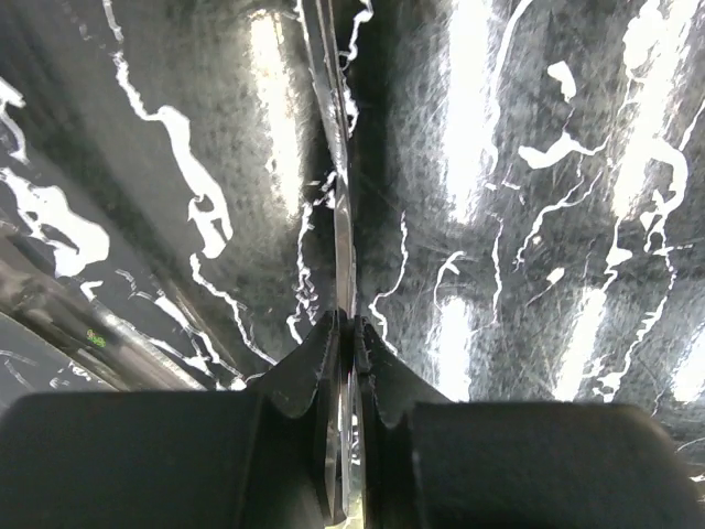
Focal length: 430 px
Prompt: Could you figure out which of point (218,326) and point (668,57) is farther away?
Response: point (218,326)

Prompt: Work out how far point (242,144) is from the camera's viewpoint. Report lengths in metres. Roughly is fine. Digits only.
Response: 0.13

Prompt: How much deeper does point (661,341) sit in the image than point (325,349)? Report lengths in metres. Roughly is fine. Digits only.
Response: 0.06

Prompt: Tell me the distance from the viewpoint to point (658,271). Report lengths in metres. Roughly is fine. Digits only.
Response: 0.15

